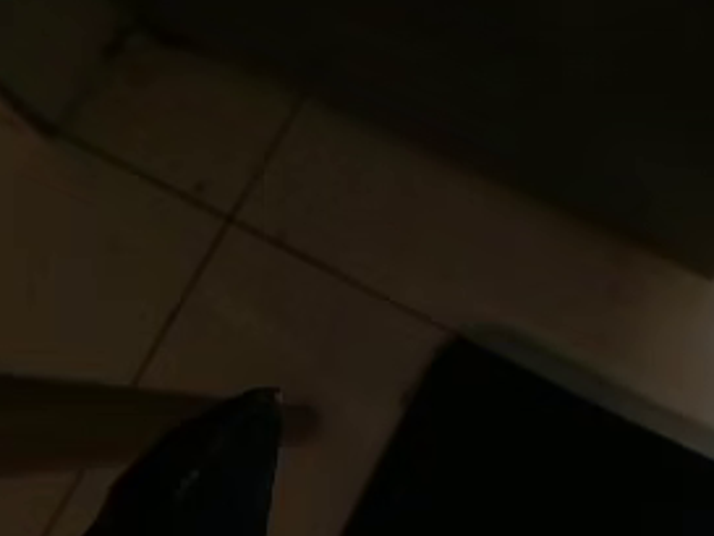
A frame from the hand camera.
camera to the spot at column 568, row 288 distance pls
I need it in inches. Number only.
30.1
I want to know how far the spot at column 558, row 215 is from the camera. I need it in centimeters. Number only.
77.8
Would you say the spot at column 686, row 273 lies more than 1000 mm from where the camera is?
No
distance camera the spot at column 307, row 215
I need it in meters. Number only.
0.823
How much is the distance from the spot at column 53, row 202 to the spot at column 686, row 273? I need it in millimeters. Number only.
494
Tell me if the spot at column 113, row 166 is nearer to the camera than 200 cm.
Yes
